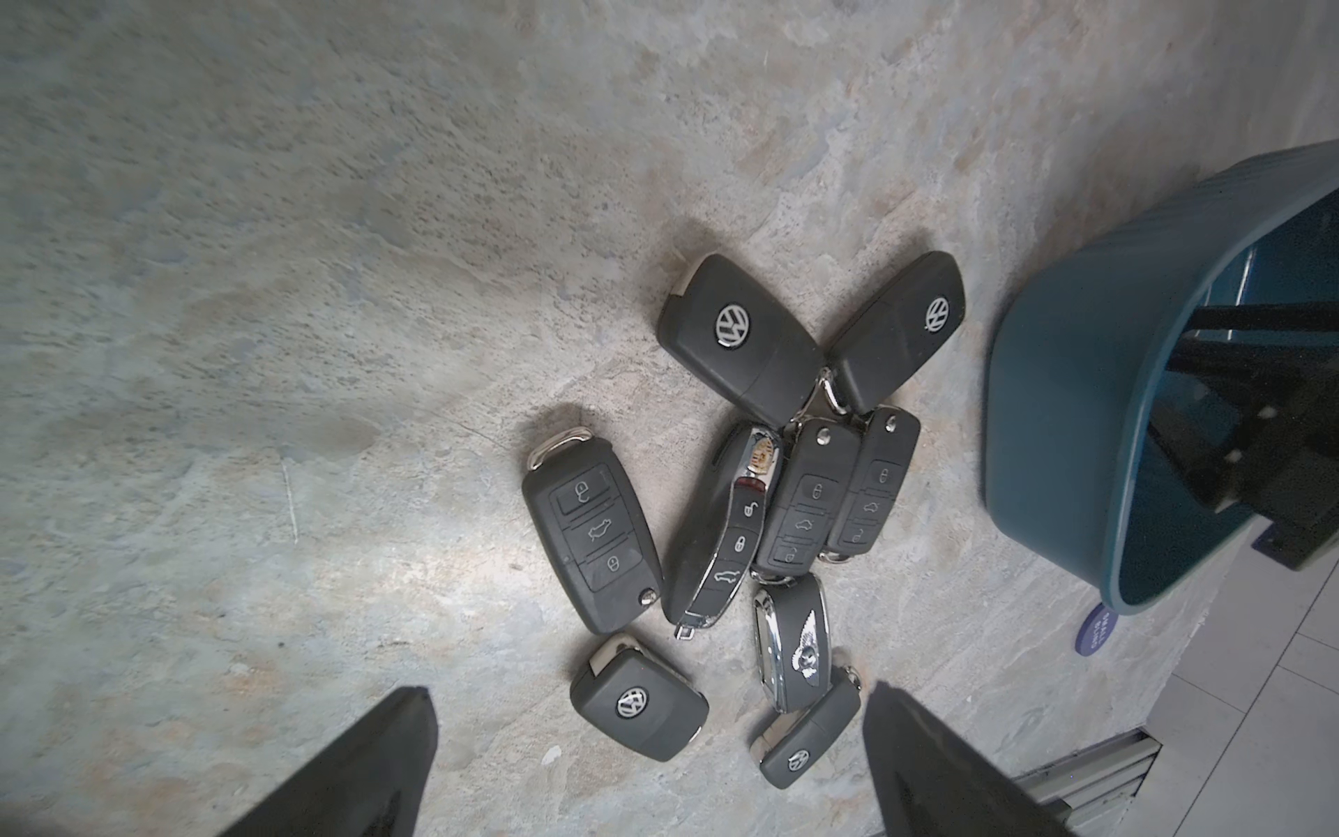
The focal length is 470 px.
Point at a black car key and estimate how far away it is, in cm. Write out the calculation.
Position in the image: (583, 503)
Edge pixels: (554, 436), (631, 620)
Span in the image = sqrt((631 - 554)^2 + (620 - 436)^2) = 199 px
Real span ≈ 6.7 cm
Distance = focal length * real span / span in the image = 470 * 6.7 / 199 = 15.8 cm
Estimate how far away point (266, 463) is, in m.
0.12
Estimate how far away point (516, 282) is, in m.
0.13
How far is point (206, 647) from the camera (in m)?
0.13
